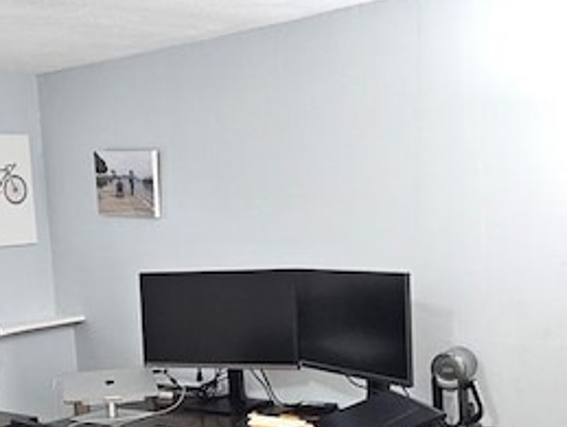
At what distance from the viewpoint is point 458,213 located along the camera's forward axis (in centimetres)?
312

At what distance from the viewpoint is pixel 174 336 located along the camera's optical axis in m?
3.51

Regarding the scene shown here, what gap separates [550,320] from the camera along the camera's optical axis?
2943 mm

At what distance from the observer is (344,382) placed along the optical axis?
3.38m

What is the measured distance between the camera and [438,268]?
3162mm

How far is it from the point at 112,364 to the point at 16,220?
793 millimetres

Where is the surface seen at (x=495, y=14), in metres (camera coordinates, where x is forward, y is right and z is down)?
(3.03, 0.65, -0.60)

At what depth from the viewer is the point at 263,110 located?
3.56 m

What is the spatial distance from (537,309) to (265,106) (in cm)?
126

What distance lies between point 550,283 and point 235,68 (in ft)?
4.77

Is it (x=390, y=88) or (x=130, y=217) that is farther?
(x=130, y=217)

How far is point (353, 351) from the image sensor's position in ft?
10.1

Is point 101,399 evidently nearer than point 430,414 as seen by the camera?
No

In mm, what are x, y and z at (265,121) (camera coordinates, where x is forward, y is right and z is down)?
(3559, -71, -338)

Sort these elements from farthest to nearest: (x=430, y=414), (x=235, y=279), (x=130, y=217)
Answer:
(x=130, y=217) → (x=235, y=279) → (x=430, y=414)

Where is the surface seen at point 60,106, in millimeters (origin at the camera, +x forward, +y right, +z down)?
(4253, -1020, -483)

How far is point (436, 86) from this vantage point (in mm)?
3150

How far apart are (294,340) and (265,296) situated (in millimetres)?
193

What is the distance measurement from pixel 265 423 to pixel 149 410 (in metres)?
0.63

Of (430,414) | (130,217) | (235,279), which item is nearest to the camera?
(430,414)

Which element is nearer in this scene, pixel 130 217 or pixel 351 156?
pixel 351 156

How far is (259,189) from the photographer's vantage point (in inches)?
142

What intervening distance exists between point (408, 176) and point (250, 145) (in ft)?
2.25
